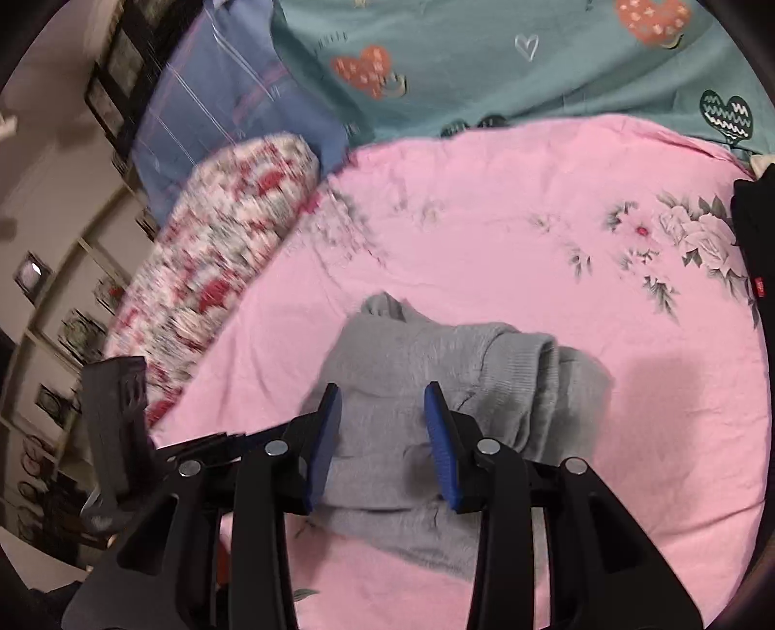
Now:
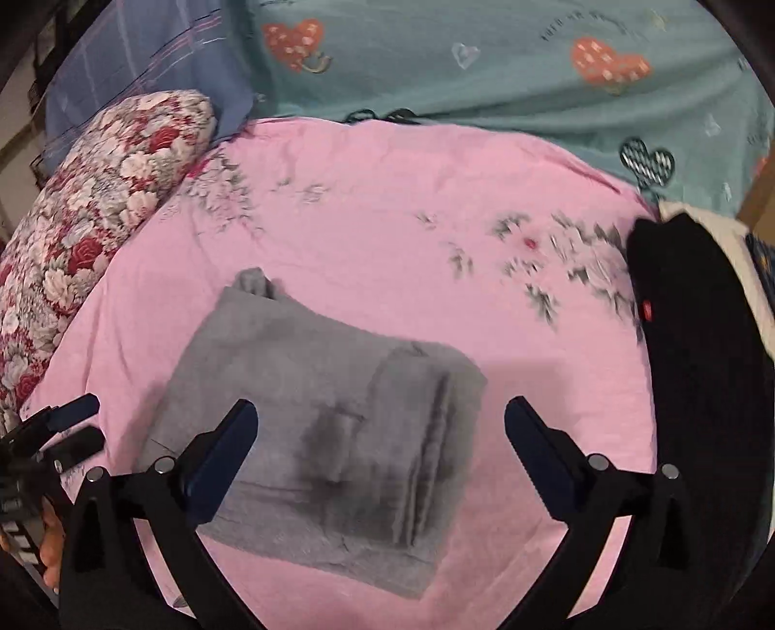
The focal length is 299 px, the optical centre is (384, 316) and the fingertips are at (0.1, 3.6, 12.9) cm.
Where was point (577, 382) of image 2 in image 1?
[700, 374]
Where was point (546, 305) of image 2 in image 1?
[664, 295]
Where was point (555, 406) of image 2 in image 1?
[679, 402]
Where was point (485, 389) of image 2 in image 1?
[612, 390]
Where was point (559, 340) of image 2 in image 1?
[680, 331]
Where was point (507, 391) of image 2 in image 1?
[633, 391]
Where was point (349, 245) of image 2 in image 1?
[472, 259]
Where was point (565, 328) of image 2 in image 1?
[686, 317]
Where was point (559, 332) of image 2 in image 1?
[680, 322]
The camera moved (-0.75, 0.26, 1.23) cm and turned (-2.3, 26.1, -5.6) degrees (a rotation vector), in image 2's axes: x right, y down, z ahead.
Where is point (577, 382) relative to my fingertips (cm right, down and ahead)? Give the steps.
Same point in image 1: (700, 374)
Lens distortion: too large to triangulate
Depth by eye ≈ 24.8 cm
Right of the camera ≈ 19.3 cm
Down from the camera ≈ 6.6 cm
From the fingertips = (right, down, depth) - fingertips = (19.3, 6.6, 24.8) - (0.1, 3.6, 12.9) = (19.2, 3.0, 11.9) cm
Between the fingers? no
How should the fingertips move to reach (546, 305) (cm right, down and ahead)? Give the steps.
Same point in image 1: (664, 295)
Lens distortion: too large to triangulate
Depth by eye ≈ 29.8 cm
Right of the camera ≈ 18.0 cm
Down from the camera ≈ -1.2 cm
From the fingertips = (right, down, depth) - fingertips = (18.0, -1.2, 29.8) - (0.1, 3.6, 12.9) = (17.9, -4.8, 16.9) cm
Between the fingers? no
